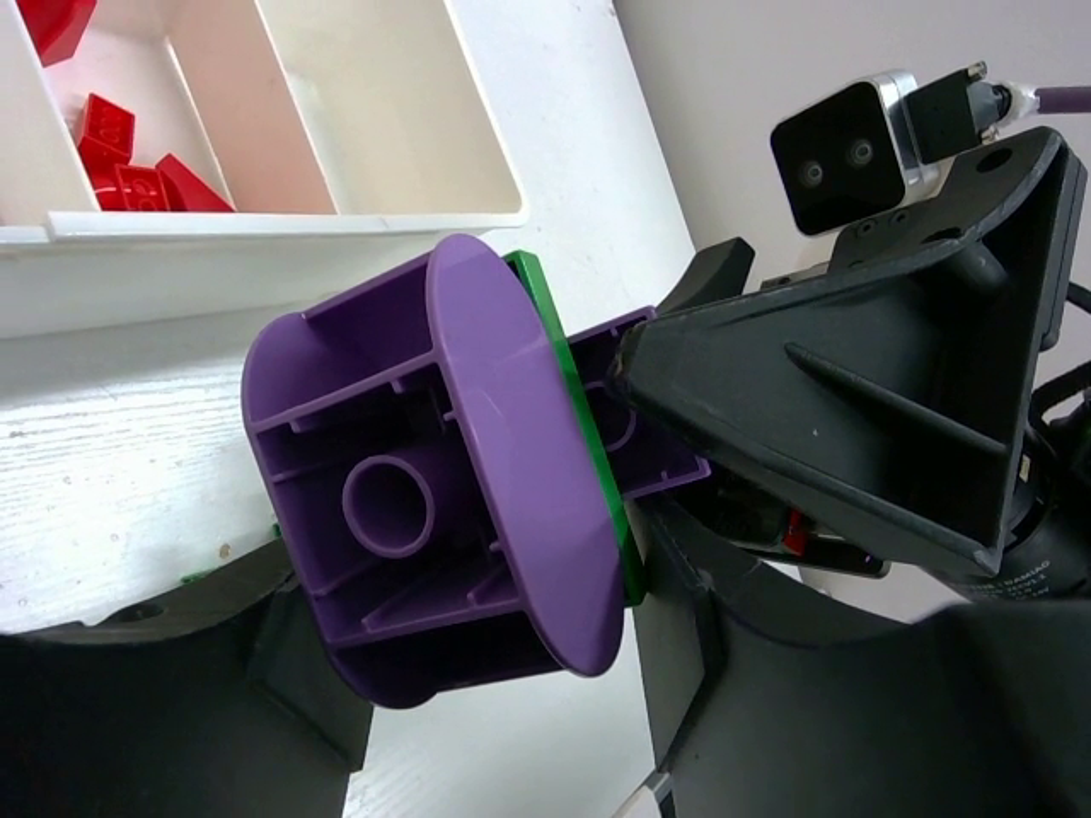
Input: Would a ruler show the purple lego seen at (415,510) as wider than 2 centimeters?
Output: Yes.
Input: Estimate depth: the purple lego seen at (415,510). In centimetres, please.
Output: Roughly 9.2 centimeters.
